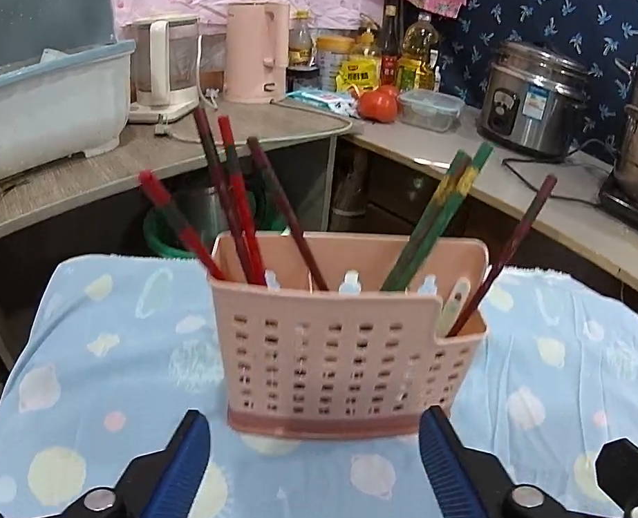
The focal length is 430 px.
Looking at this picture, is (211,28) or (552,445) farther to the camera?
(211,28)

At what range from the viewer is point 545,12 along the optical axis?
0.932m

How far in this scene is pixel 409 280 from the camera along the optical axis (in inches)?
11.15

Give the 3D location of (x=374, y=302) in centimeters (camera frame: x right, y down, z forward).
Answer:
(3.2, 2.4, 23.8)

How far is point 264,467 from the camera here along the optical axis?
287mm

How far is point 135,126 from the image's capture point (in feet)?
2.496

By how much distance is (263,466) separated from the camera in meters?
0.288

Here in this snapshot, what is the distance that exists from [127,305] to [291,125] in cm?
51.7

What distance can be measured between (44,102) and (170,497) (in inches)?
24.88

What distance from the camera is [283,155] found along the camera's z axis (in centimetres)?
97.4

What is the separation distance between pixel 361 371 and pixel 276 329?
0.217 ft

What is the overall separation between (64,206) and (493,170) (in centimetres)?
75.8

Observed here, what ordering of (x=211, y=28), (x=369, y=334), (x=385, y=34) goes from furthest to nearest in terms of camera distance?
(x=385, y=34)
(x=211, y=28)
(x=369, y=334)

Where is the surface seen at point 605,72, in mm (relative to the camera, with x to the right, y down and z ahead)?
(768, -528, 879)

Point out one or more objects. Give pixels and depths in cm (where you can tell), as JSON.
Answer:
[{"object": "counter", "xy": [554, 186]}, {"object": "rice cooker", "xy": [536, 93], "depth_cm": 81.5}]

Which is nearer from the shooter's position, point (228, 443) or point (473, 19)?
point (228, 443)

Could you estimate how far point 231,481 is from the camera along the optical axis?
275 mm

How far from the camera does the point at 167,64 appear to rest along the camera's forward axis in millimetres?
720
